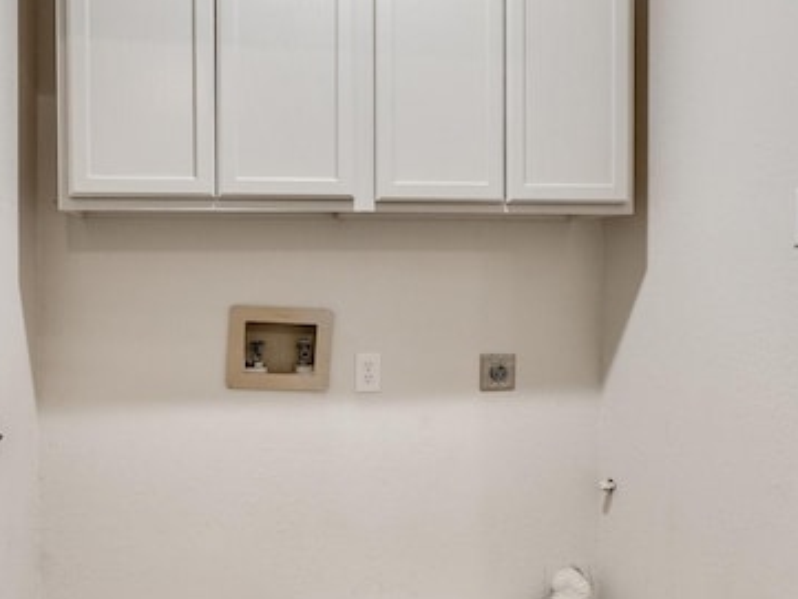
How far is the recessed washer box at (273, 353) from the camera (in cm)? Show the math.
Opposite edges: (226, 348), (331, 348)
True size ≈ 31.8 cm
Size in pixels = 331 - 226 = 105 px
Focal length ≈ 700 px
Depth = focal length * true size / size in pixels = 700 * 31.8 / 105 = 212.0 cm
